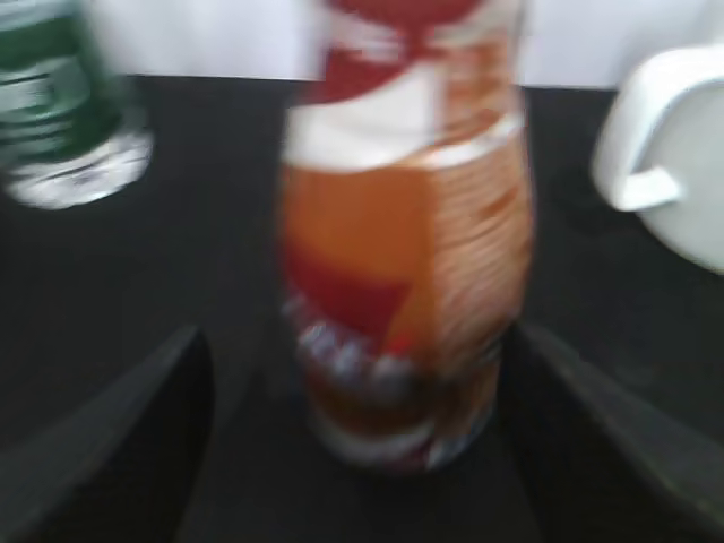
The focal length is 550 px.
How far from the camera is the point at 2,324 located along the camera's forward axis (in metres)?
0.180

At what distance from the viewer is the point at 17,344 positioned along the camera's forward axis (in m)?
0.174

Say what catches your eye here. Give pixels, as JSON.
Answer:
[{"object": "white mug", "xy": [679, 158]}]
